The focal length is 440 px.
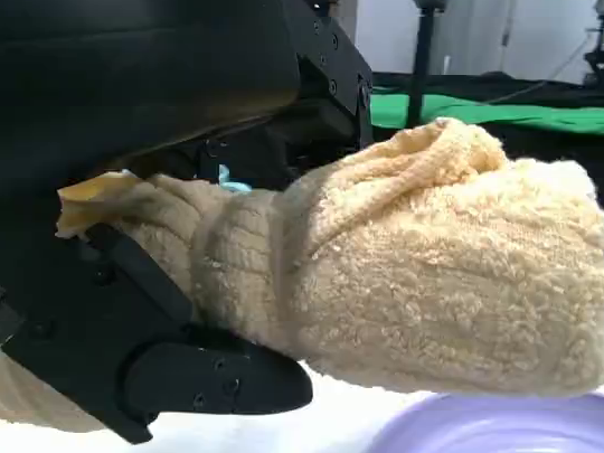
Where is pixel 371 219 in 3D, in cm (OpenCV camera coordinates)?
(1.6, -0.2, 9.9)

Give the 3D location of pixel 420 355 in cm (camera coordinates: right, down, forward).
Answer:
(2.6, 2.8, 9.7)

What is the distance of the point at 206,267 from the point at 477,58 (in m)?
1.77

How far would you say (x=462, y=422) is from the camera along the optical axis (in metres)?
0.23

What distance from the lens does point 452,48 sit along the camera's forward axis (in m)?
1.62

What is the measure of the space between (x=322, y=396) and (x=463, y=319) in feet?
0.61

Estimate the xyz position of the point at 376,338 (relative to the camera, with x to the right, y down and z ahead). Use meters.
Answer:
(0.016, 0.025, 0.097)

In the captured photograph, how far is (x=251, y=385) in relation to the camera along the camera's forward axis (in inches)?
4.10

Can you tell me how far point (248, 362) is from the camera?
0.10 metres

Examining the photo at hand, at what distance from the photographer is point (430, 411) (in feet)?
0.73

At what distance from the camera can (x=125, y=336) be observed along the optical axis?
0.290 ft

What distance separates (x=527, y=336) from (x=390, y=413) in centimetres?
17.7

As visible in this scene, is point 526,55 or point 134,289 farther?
point 526,55

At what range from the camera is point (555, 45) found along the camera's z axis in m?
1.51

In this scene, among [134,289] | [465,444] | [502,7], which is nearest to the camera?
[134,289]

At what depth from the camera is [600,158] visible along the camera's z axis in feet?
2.10

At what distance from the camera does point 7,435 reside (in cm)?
23.0

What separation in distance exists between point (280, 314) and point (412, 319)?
30 mm

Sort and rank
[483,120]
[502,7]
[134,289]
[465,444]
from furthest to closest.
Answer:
[502,7]
[483,120]
[465,444]
[134,289]

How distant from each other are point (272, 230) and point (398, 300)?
0.111 ft

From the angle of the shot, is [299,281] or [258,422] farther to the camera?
[258,422]

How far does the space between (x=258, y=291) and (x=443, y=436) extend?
0.17m

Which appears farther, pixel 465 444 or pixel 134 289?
pixel 465 444
